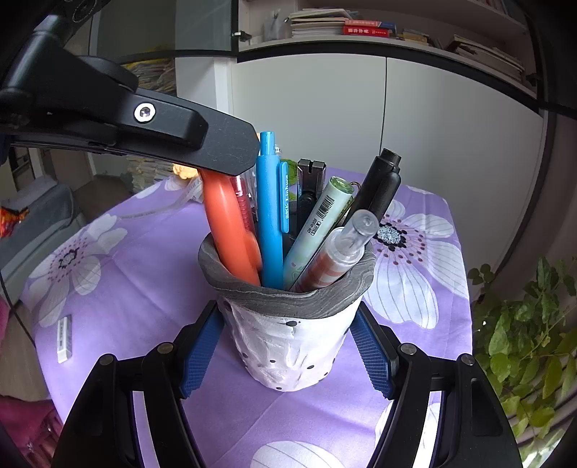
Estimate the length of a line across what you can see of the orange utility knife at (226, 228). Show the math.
Actual size ≈ 1.3 cm
Edge pixels: (212, 233), (244, 222)
Apparent size = √((244 - 212)² + (233 - 222)²) = 34 px
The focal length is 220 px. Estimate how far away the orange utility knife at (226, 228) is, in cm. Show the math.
Distance from the camera = focal length × actual size / apparent size = 220 × 1.3 / 34 = 8.4 cm
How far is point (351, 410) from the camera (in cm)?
10.8
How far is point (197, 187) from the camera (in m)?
0.30
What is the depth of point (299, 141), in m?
0.66
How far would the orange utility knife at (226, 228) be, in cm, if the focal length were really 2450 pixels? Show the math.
Distance from the camera = focal length × actual size / apparent size = 2450 × 1.3 / 34 = 93.7 cm
